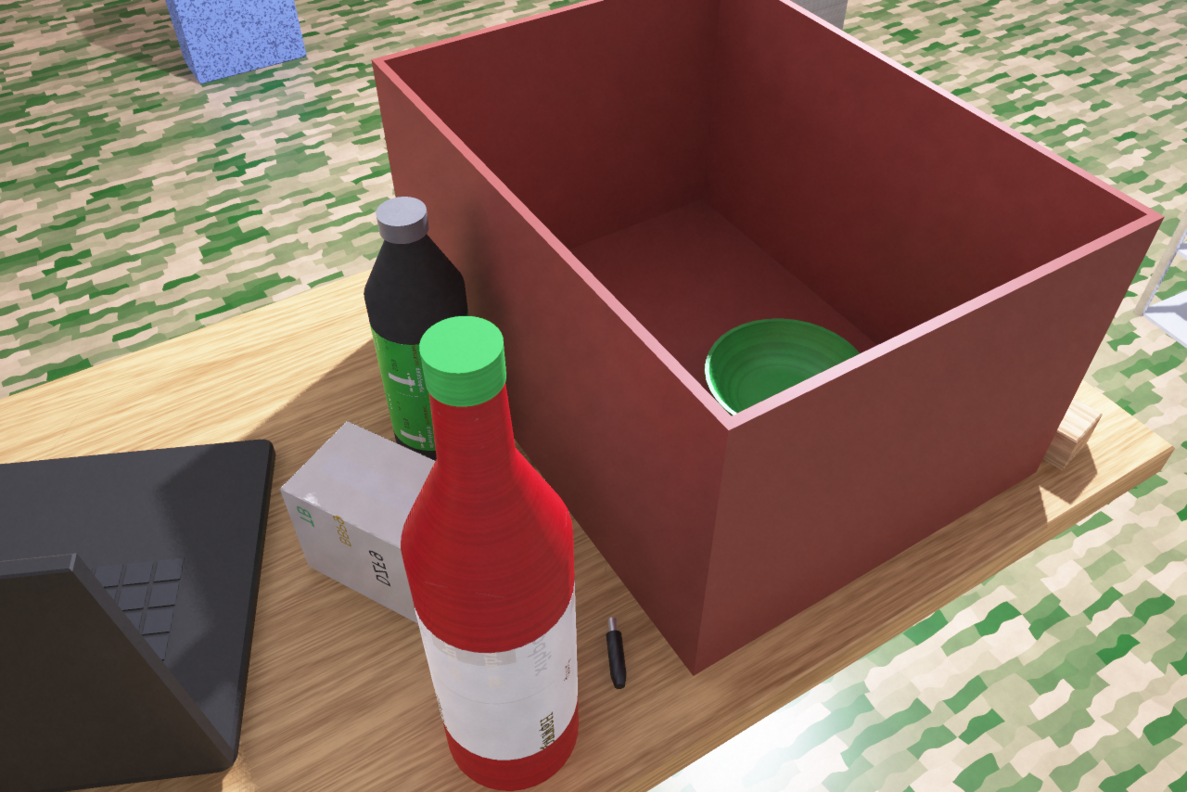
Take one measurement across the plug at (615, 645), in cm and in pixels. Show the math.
True span ≈ 4.6 cm
Edge pixels: (612, 617), (620, 689)
Span in the image = √((620 − 612)² + (689 − 617)²) = 72 px
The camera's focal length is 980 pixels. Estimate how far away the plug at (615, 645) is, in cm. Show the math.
Depth = focal length × true span / span in the image = 980 × 4.6 / 72 = 62.6 cm
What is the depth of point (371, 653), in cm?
60.0
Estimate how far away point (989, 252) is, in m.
0.650
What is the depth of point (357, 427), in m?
0.618
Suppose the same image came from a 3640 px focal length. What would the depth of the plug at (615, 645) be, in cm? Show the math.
Depth = focal length × true span / span in the image = 3640 × 4.6 / 72 = 232.6 cm
